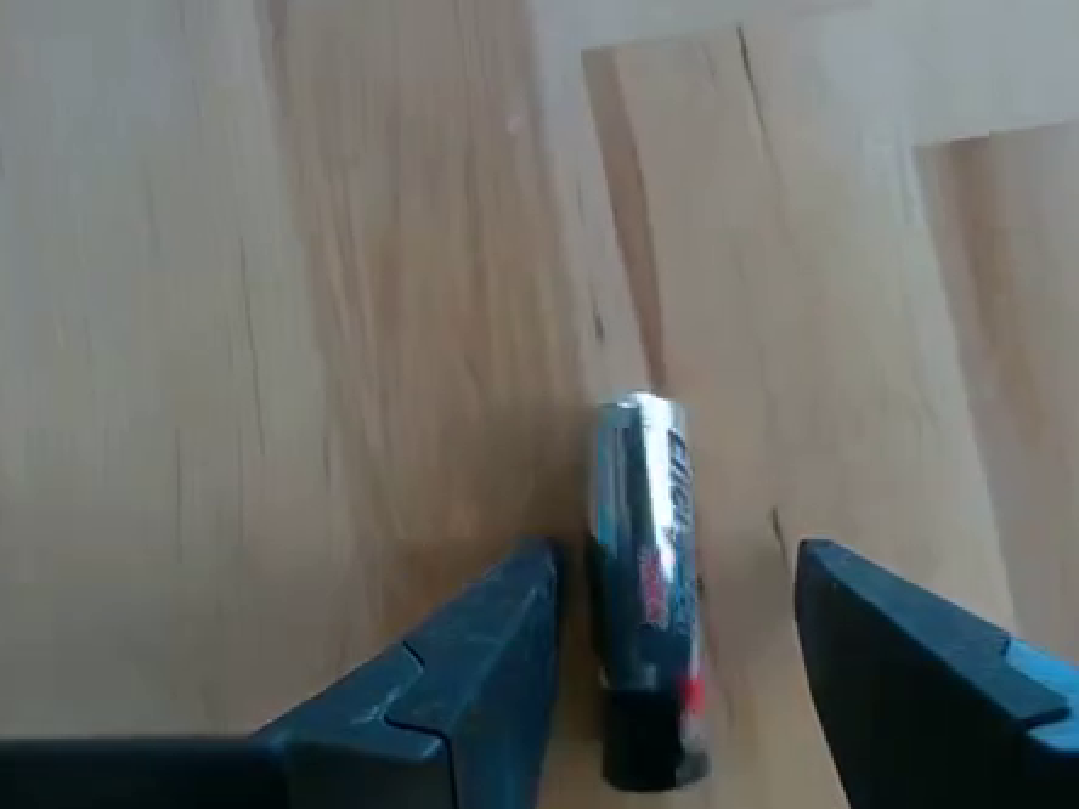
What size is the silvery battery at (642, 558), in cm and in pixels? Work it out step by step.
Physical size: about 5.2 cm
Endpoints: (631, 394), (659, 789)
Size in the image = sqrt((659 - 631)^2 + (789 - 394)^2) = 396 px
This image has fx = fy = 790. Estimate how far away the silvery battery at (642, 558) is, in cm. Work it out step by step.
Depth = focal length * physical size / size in the image = 790 * 5.2 / 396 = 10.4 cm
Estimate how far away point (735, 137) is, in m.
0.117
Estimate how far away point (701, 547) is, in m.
0.114
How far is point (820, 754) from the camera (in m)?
0.115
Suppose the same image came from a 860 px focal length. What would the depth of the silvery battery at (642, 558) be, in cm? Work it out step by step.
Depth = focal length * physical size / size in the image = 860 * 5.2 / 396 = 11.3 cm
